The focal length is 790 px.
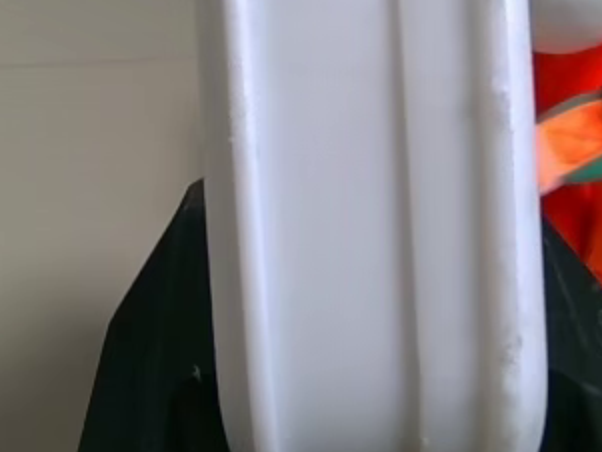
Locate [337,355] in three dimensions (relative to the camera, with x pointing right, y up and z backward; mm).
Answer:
(3, -11, -71)

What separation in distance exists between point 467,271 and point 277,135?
0.067 ft

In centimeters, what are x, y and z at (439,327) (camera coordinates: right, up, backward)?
(1.2, -0.9, -7.0)

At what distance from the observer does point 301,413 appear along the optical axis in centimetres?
7.1

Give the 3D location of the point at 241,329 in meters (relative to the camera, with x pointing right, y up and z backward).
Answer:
(-0.005, -0.009, -0.070)

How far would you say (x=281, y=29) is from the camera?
68 millimetres

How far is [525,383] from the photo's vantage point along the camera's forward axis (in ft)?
0.23

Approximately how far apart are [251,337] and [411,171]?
0.066ft

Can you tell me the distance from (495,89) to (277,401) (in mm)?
33

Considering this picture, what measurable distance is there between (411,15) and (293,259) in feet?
0.08

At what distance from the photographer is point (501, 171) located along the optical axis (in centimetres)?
6.8

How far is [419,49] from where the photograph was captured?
2.69 inches

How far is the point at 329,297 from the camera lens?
0.230 ft

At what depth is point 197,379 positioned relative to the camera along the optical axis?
0.08 m

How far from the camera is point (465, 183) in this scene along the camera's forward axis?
2.71 inches

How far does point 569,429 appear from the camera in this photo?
0.244 ft

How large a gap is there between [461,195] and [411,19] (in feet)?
0.05

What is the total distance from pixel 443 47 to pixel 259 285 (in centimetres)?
2.6
